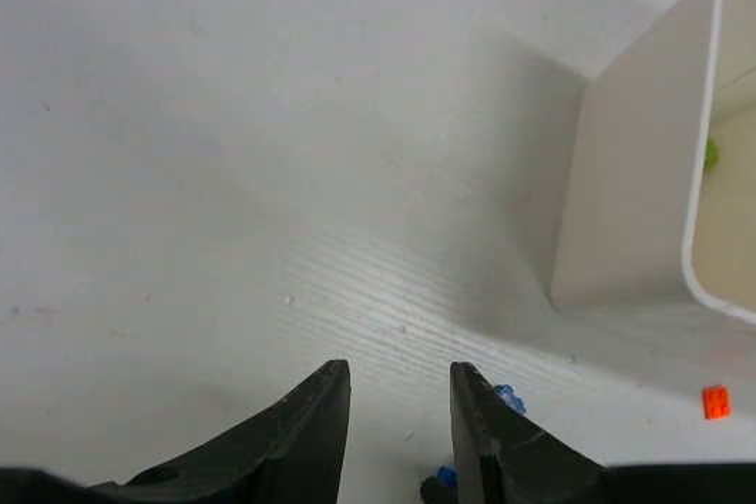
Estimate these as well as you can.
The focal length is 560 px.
**Question:** What's the along-axis gap between the gripper tips and the tray at pixel (625, 205)?
**Answer:** Roughly 8.9cm.

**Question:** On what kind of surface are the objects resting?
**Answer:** They are resting on a plain, whitish surface with small specks and marks.

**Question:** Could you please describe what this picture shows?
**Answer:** A dark two-fingered gripper is positioned above a pale surface, with a white open container holding something green at the right and a few small blue, black and orange-red items nearby.

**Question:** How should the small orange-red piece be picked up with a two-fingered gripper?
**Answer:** Pinch it gently by opposite sides.

